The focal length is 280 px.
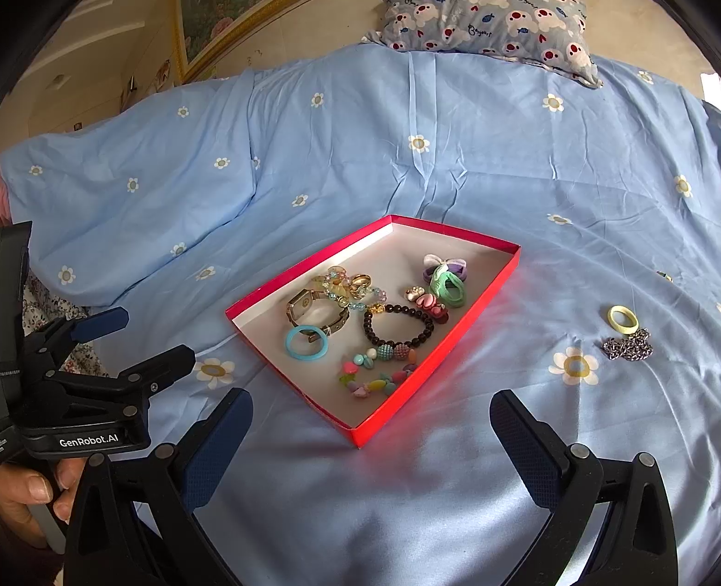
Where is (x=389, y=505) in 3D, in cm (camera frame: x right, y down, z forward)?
(1.5, 11.5, 12.2)

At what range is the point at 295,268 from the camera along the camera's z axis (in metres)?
0.344

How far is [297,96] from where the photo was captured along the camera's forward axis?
0.666m

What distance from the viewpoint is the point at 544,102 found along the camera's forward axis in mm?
402

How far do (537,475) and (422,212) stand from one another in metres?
0.501

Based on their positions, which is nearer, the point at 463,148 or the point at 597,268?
the point at 597,268

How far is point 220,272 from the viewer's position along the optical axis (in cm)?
48.4

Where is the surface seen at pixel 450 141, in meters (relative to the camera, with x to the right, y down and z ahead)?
(0.188, -0.326, 0.521)

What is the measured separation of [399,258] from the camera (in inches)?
14.57

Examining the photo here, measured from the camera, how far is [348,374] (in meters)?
0.226

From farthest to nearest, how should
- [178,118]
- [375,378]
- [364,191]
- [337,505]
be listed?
[178,118], [364,191], [375,378], [337,505]

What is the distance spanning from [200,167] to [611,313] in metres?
1.012

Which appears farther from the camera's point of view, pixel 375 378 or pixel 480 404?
pixel 375 378

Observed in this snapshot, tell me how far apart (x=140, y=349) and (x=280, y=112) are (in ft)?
2.428

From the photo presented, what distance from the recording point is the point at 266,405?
0.212m

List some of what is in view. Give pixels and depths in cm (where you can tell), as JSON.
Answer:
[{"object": "dark bead bracelet", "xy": [398, 325]}, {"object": "yellow ring", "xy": [622, 320]}, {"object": "blue hair ring", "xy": [306, 343]}, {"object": "silver chain", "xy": [629, 345]}, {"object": "shallow red box", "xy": [443, 348], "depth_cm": 20.7}, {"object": "gold watch", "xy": [317, 309], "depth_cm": 30.9}]

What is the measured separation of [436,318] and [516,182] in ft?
1.264

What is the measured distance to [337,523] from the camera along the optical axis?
118 mm
